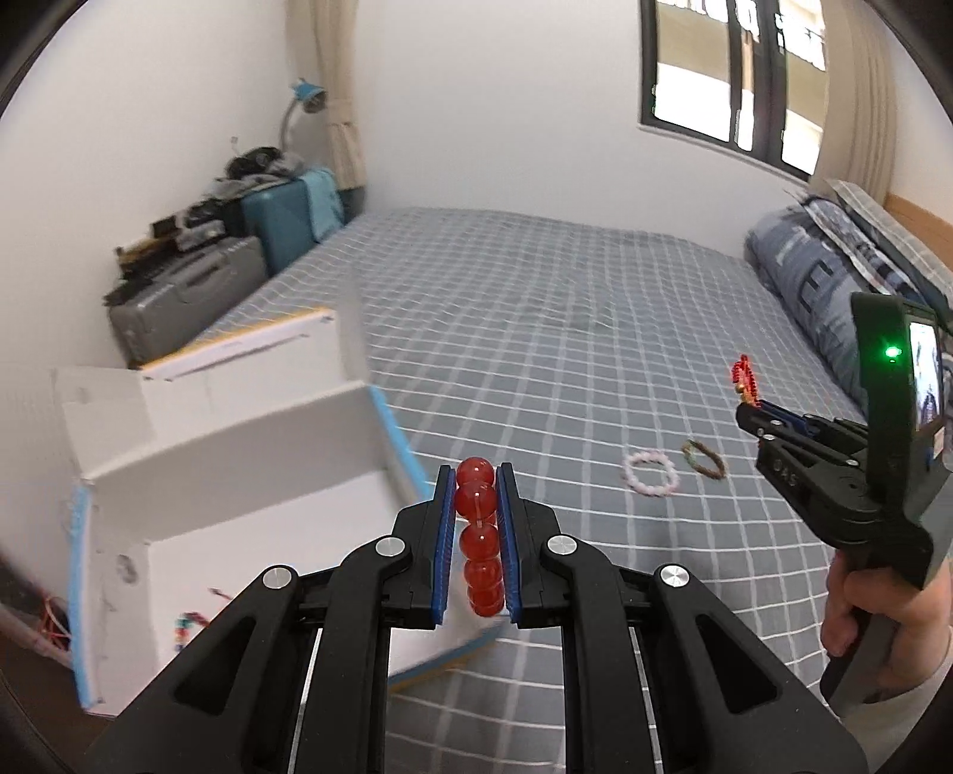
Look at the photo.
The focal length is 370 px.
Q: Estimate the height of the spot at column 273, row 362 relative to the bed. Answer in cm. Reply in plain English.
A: Its height is 5 cm.
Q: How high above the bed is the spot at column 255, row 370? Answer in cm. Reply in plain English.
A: It's 4 cm up.
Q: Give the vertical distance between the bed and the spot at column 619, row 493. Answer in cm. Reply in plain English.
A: It's 0 cm up.
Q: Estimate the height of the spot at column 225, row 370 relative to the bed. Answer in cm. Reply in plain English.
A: Its height is 6 cm.
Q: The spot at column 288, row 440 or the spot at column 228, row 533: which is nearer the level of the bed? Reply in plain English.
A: The spot at column 228, row 533 is lower.
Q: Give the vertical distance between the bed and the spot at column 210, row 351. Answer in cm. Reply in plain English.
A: It's 9 cm up.
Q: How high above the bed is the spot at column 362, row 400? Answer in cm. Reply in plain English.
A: Its height is 11 cm.
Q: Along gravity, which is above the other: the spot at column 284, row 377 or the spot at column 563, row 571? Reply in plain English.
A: The spot at column 563, row 571 is higher.
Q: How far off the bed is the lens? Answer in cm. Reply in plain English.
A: The camera is at 32 cm.
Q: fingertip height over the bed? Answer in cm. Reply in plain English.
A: The tips are 21 cm up.
